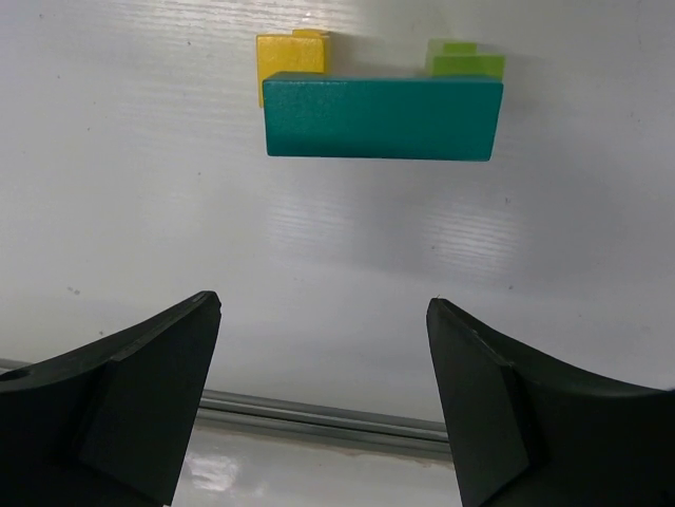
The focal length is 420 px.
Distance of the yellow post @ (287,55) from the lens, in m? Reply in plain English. The yellow post @ (287,55) sits 0.149 m from the camera.
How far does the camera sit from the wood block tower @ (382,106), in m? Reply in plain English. The estimated depth of the wood block tower @ (382,106) from the camera is 0.130 m.
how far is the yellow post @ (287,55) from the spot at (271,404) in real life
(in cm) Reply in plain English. The real-world distance between the spot at (271,404) and the yellow post @ (287,55) is approximately 27.8 cm.
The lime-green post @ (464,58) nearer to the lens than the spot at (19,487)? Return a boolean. false
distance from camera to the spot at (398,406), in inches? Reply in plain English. The spot at (398,406) sits 13.2 in from the camera.
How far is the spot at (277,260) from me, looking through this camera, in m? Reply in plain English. The z-distance from the camera to the spot at (277,260) is 0.277 m.
